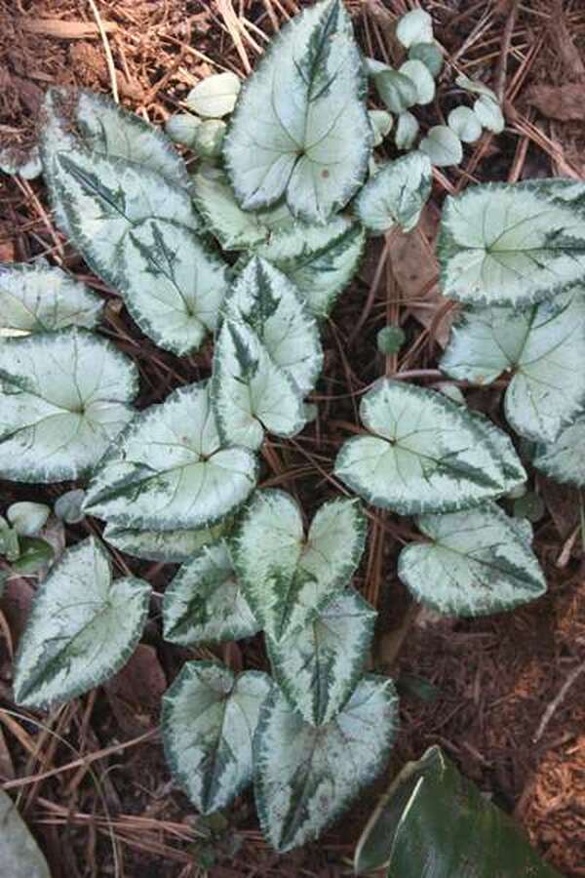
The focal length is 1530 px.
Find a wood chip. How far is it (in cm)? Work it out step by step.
Pixel: (66, 28)
Endpoints: (20, 25), (116, 30)
Span in the image = √((116 - 20)² + (30 - 25)²) = 96 px
Actual span ≈ 3.8 cm
Distance from the camera = focal length · actual span / span in the image = 1530 · 3.8 / 96 = 60.6 cm
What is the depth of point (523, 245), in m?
0.556
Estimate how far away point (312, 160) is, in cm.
57.6
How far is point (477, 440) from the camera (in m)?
0.551
